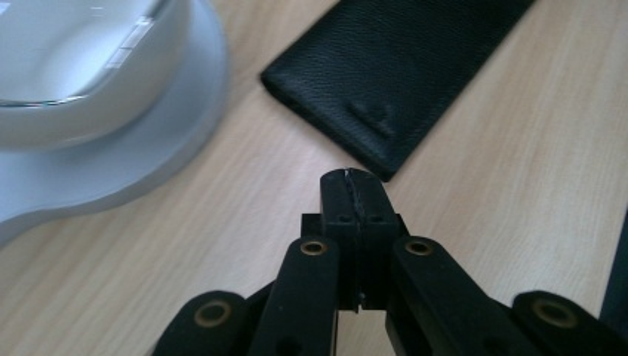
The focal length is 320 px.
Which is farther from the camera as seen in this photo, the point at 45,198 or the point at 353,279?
the point at 45,198

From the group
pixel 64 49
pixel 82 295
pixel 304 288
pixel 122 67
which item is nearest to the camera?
pixel 304 288

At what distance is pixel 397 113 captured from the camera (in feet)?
0.57

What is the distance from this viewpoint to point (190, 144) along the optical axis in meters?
0.17

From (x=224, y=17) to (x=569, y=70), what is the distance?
22.2 cm

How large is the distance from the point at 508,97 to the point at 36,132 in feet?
0.77

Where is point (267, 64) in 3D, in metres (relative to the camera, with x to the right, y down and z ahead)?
(-0.027, -0.064, 0.182)

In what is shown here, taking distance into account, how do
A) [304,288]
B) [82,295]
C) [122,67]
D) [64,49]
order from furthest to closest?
[64,49], [82,295], [122,67], [304,288]

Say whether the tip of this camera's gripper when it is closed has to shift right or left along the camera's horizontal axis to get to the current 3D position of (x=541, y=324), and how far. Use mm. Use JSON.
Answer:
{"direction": "right", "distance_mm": 29}

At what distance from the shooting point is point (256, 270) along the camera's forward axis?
0.16m

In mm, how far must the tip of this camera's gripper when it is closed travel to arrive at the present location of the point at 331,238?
35

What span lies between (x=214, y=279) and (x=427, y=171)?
126mm

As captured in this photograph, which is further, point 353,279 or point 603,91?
point 603,91

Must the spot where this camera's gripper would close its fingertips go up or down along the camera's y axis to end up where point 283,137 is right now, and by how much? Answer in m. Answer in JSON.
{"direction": "up", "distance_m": 0.031}

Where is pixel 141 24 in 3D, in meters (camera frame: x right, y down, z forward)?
(-0.065, -0.057, 0.119)

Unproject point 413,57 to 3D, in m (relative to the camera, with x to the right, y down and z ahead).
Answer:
(0.059, -0.071, 0.188)

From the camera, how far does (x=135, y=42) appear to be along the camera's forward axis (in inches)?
4.63

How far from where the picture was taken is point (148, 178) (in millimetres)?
167

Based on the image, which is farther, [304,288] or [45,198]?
[45,198]

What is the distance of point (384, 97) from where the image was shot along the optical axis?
178mm

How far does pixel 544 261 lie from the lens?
16.3 centimetres

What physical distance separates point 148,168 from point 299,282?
135 mm

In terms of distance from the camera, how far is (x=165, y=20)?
0.415 ft

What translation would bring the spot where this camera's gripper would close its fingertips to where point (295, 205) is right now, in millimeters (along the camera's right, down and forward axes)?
(-20, 7, 58)

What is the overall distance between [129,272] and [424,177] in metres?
0.16

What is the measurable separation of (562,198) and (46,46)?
11.72 inches

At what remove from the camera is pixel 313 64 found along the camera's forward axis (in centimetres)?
18.2
